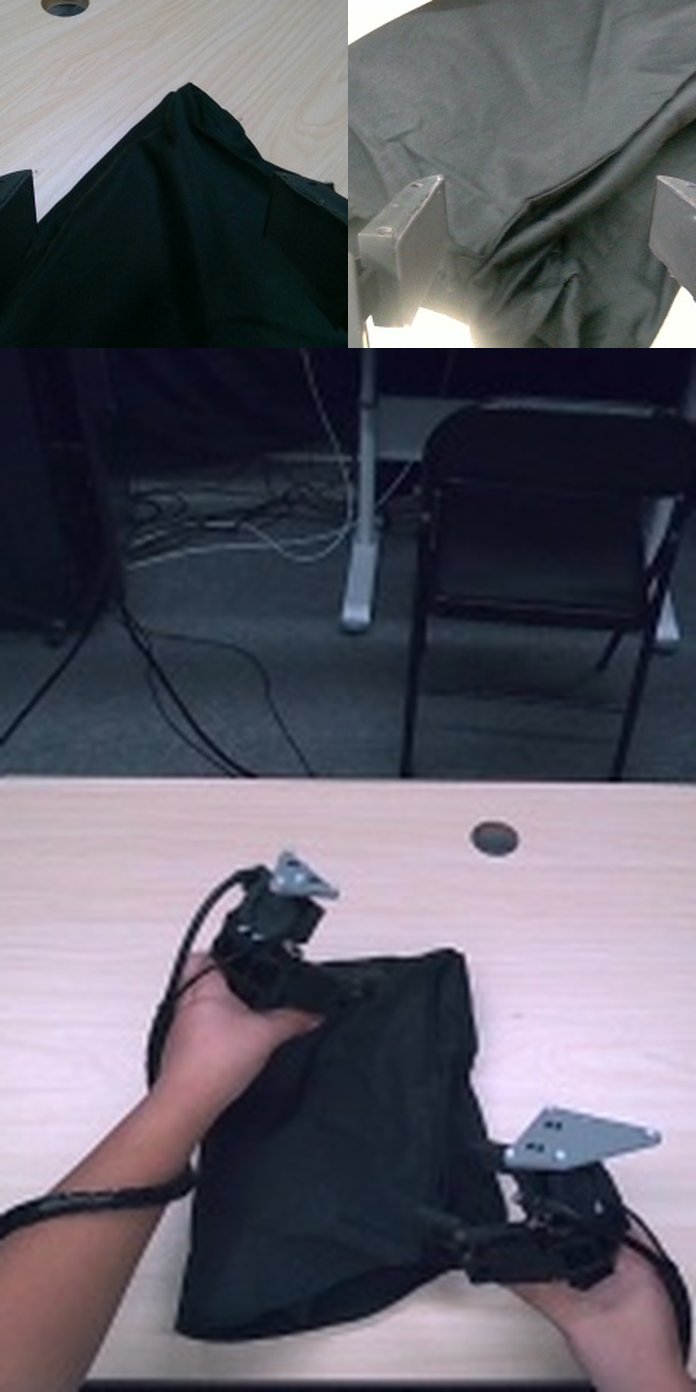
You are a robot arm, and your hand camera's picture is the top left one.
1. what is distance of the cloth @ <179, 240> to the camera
Somewhere near 20.7 cm.
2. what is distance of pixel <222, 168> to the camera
Somewhere near 24.3 cm.
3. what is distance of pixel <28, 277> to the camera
Somewhere near 17.7 cm.
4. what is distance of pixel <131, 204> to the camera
Somewhere near 21.4 cm.
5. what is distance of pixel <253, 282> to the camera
Somewhere near 20.6 cm.
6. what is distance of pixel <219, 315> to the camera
Somewhere near 19.1 cm.
